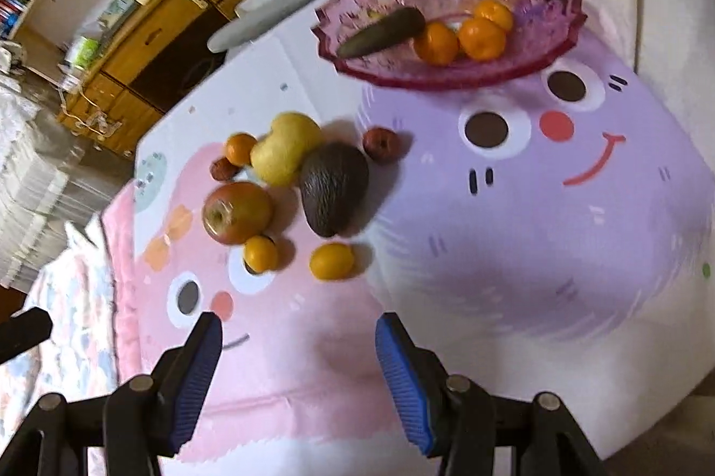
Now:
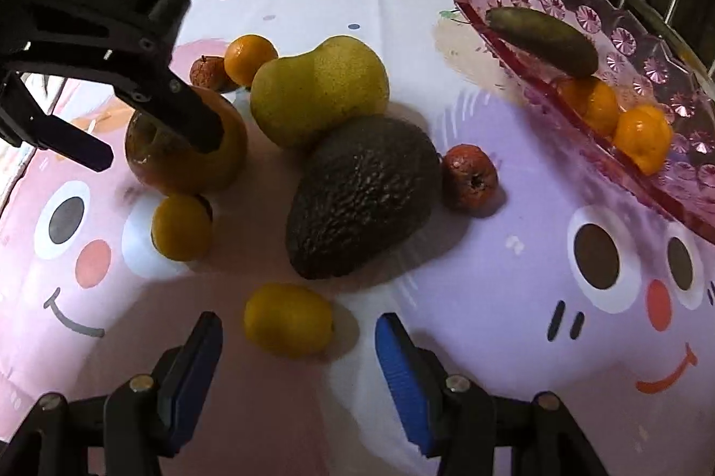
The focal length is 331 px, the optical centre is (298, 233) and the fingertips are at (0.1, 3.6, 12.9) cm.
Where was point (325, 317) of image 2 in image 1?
[345, 249]
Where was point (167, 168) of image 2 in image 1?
[238, 229]
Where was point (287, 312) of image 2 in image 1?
[329, 260]
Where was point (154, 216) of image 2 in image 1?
[243, 258]
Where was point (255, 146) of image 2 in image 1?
[273, 192]
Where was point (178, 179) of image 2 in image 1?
[246, 232]
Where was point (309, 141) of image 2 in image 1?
[295, 176]
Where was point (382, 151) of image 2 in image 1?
[322, 165]
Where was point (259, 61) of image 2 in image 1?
[247, 150]
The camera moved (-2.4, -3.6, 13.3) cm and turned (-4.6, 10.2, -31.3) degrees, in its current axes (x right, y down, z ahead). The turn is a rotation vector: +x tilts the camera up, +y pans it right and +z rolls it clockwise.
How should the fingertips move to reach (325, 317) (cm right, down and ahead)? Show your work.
Match in image 1: (345, 249)
Lens distortion: small
Without the rotation = (345, 249) rotated by (4.6, -10.2, 31.3) degrees = (281, 230)
Shift in y = 230 - 317 = -87 px
Pixels from centre = 230 - 233 = -3 px
Depth = (focal length · move down - pixels from centre · move ahead) / shift = (331 · (-3.6) - (-3) · 13.3) / (-87) = (-1191.6 - (-39.9)) / (-87) = -1151.7 / (-87) = 13.2 cm
Right of the camera ≈ 1.1 cm
Down from the camera ≈ 3.5 cm
Offset = (right, down, depth) - fingertips = (1.1, 3.5, 13.2) - (0.1, 3.6, 12.9) = (1.0, -0.1, 0.3) cm
Between the fingers? yes
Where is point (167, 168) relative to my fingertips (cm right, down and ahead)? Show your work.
Match in image 1: (238, 229)
Lens distortion: too large to triangulate
Depth by eye ≈ 15.2 cm
Right of the camera ≈ -6.5 cm
Down from the camera ≈ -3.2 cm
Offset = (right, down, depth) - fingertips = (-6.5, -3.2, 15.2) - (0.1, 3.6, 12.9) = (-6.6, -6.8, 2.3) cm
Between the fingers? no
